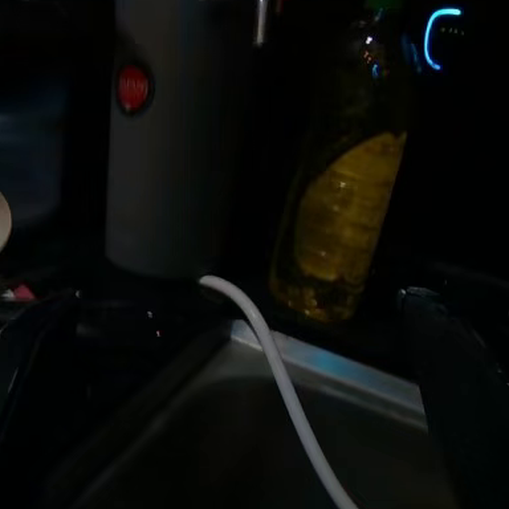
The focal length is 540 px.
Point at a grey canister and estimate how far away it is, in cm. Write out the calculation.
Position in the image: (172, 117)
Edge pixels: (110, 123), (248, 130)
Size in the image = sqrt((248 - 110)^2 + (130 - 123)^2) = 138 px
Physical size: about 11.6 cm
Distance from the camera = focal length * physical size / size in the image = 540 * 11.6 / 138 = 45.4 cm
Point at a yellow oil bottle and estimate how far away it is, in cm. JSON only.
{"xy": [337, 207], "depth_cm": 44.7}
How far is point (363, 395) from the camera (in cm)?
40.5
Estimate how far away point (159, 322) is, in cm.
40.0
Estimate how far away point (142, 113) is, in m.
0.426
